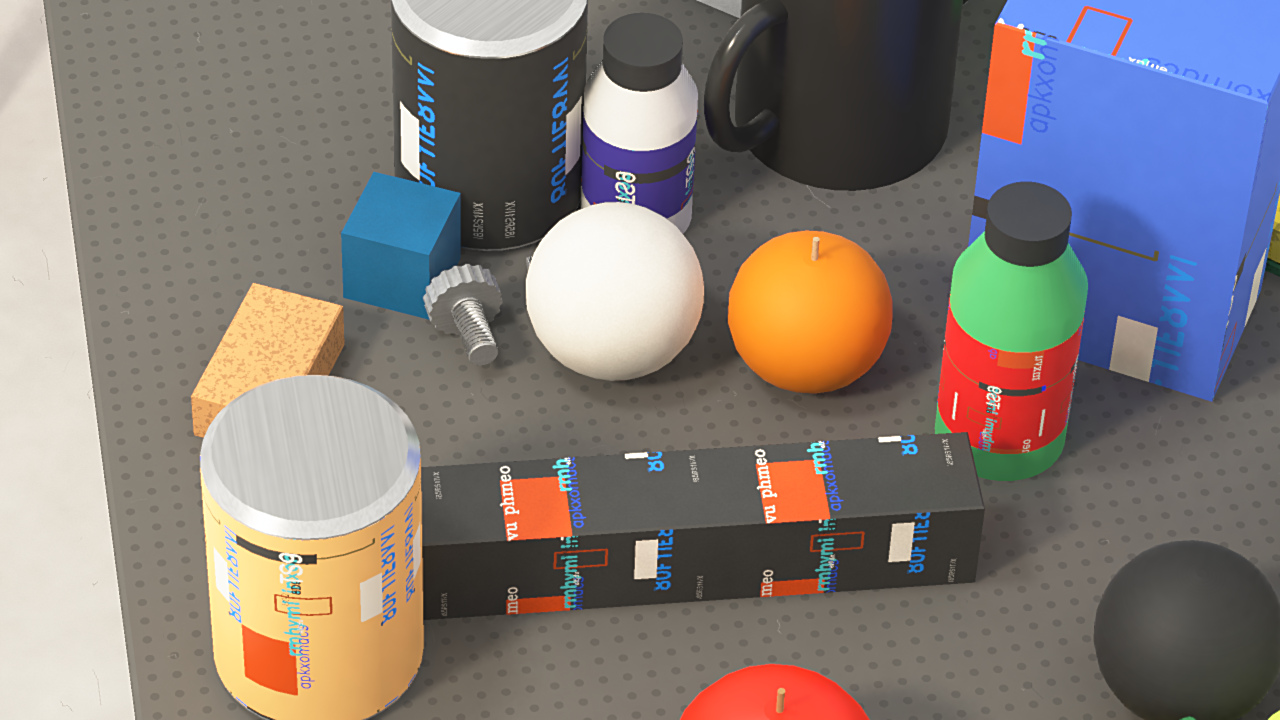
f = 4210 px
| distance camera to the box @ (699, 525) | 1.48 meters |
| the ball @ (614, 291) camera range | 1.54 meters |
| sensor-to-bolt @ (466, 308) distance | 1.59 meters |
